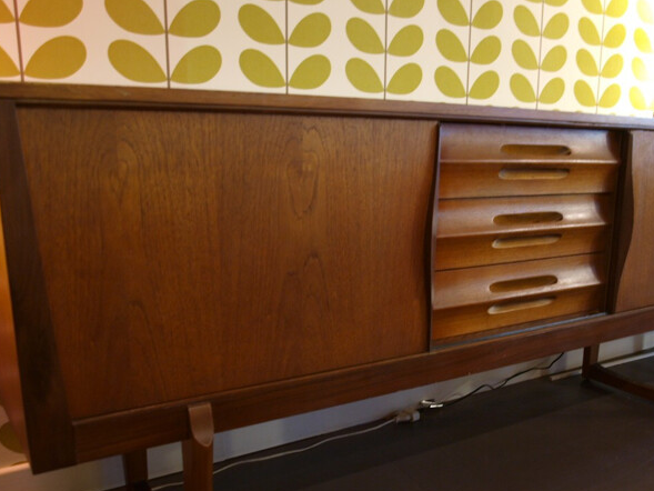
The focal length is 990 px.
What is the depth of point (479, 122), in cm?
172.1
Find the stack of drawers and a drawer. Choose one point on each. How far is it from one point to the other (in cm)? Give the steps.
Stack of drawers: at (520, 227), depth ≈ 184.4 cm
Drawer: at (521, 229), depth ≈ 184.3 cm
Gap across the image ≈ 0.5 cm
Depth gap = 184.4 - 184.3 = 0.1 cm
Distance = √(gap across the image² + depth gap²) = √(0.5² + 0.1²) = 0.5 cm
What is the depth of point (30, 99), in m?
1.323
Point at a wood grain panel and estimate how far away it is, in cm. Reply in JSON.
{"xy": [227, 247], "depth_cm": 150.4}
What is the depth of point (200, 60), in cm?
189.7
